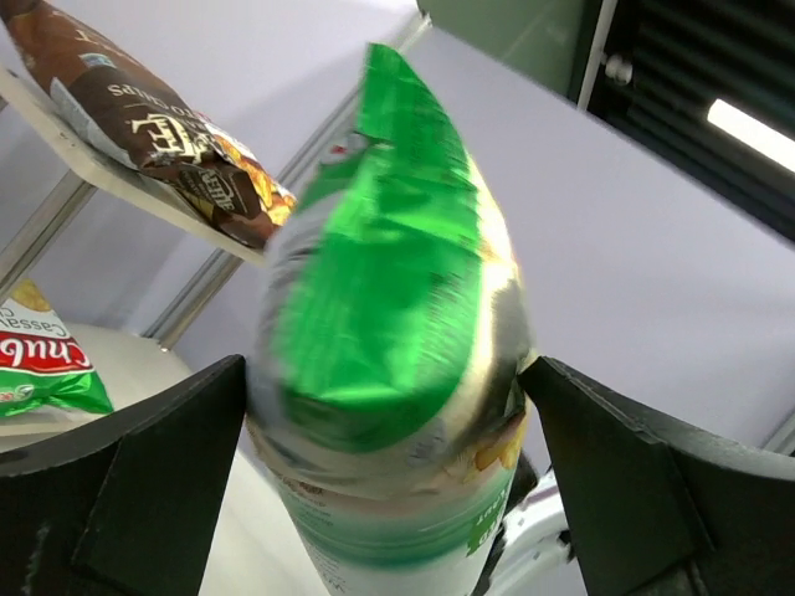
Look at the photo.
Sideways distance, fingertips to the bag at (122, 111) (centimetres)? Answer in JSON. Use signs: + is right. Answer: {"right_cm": -22.9}
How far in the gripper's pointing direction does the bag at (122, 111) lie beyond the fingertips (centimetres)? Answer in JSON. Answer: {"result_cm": 29.4}
